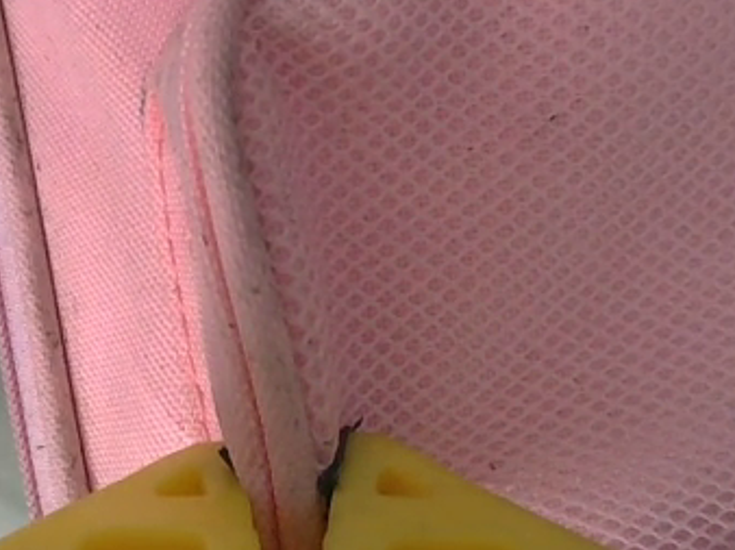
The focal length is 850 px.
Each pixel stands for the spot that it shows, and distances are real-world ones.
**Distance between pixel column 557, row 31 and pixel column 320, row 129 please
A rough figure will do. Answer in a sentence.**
It comes to 1 inch.

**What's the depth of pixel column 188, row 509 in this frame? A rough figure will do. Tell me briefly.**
Estimated at 3 inches.

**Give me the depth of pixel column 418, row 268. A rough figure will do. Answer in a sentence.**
It's roughly 4 inches from the lens.

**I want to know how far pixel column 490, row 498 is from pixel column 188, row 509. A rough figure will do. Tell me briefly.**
1 inch or so.

